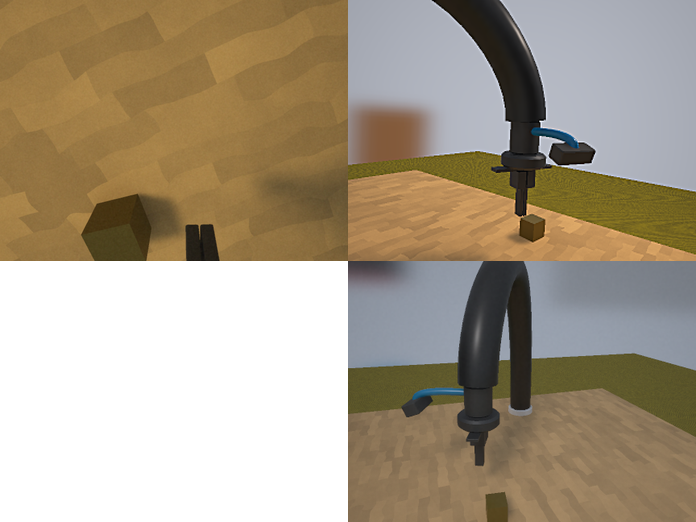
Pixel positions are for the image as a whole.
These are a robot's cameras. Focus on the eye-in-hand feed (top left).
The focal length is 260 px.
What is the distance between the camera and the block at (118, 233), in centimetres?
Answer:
19.7 centimetres
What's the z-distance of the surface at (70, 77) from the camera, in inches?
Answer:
7.7 inches
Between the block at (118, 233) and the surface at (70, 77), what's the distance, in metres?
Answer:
0.123 metres
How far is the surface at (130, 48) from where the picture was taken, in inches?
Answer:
7.4 inches
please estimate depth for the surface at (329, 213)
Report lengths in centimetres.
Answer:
23.1 centimetres
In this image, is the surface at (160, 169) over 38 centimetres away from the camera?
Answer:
no
